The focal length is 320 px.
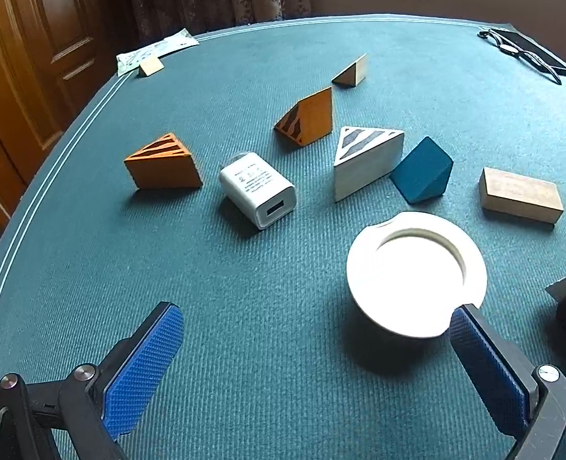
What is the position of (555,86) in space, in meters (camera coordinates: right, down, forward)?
(0.354, -0.186, 0.263)

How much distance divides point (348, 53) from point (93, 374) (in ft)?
1.307

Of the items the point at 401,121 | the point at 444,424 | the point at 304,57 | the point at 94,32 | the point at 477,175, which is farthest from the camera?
the point at 94,32

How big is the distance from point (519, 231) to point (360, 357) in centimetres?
12.6

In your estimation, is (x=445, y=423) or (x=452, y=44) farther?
(x=452, y=44)

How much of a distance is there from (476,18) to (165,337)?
2.872 feet

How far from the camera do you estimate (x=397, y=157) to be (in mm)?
194

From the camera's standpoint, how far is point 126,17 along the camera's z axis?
2.859 feet

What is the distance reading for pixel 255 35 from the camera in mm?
432

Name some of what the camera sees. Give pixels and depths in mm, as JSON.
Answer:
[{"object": "flat paper packet", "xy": [156, 47], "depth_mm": 462}, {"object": "green tabletop", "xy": [263, 402], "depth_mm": 125}, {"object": "white USB charger", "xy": [259, 190], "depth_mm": 178}, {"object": "white round dish", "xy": [417, 275], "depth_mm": 133}, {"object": "orange striped wedge", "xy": [163, 165], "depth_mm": 205}, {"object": "small plain wooden wedge", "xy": [352, 72], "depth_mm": 272}]

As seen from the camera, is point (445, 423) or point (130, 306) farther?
point (130, 306)

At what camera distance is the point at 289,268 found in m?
0.167

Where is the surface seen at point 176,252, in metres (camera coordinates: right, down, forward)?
(-0.065, 0.014, 0.185)

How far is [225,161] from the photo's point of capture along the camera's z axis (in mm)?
233

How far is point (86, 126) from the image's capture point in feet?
1.066

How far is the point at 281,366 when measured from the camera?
13.5 centimetres

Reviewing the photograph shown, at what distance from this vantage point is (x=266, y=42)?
0.401 m

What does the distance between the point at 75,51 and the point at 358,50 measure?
1.028 m
